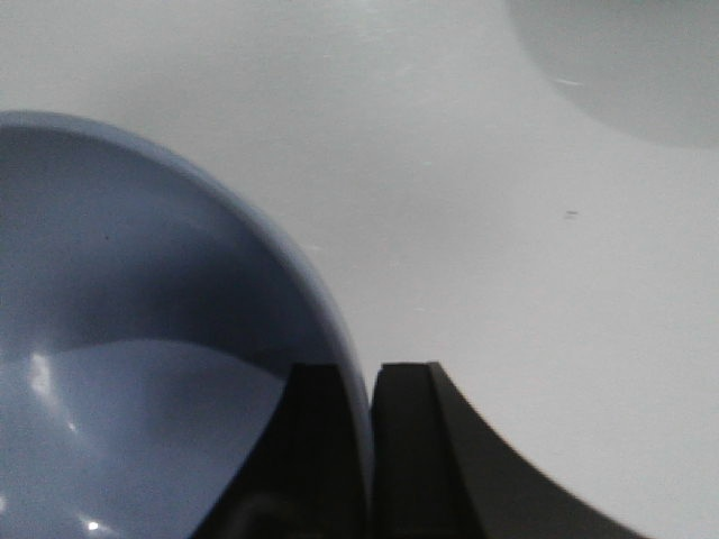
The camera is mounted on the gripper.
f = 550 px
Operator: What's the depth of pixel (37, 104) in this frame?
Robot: I'd estimate 277 mm.
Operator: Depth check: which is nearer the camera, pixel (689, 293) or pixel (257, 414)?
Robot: Pretty sure it's pixel (257, 414).
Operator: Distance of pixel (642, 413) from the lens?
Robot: Maybe 253 mm.
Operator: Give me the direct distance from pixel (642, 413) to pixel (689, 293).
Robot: Looks like 59 mm.
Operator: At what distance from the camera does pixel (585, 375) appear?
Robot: 255 mm from the camera.
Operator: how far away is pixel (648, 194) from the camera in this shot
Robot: Pixel (648, 194) sits about 260 mm away.
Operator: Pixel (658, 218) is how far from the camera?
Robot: It's roughly 259 mm from the lens.
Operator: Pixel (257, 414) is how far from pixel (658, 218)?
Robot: Looks like 205 mm.
